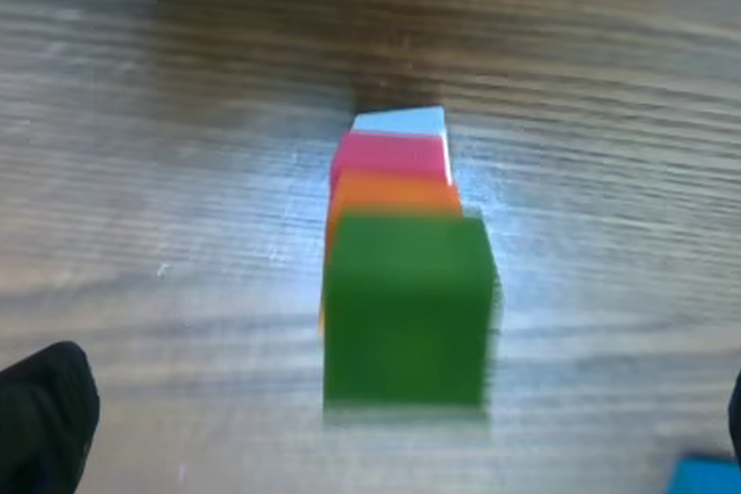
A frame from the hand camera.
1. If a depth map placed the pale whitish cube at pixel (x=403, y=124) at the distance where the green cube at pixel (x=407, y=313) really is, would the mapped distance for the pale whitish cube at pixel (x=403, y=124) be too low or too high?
too low
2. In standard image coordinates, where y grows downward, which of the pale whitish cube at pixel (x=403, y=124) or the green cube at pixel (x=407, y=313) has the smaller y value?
the pale whitish cube
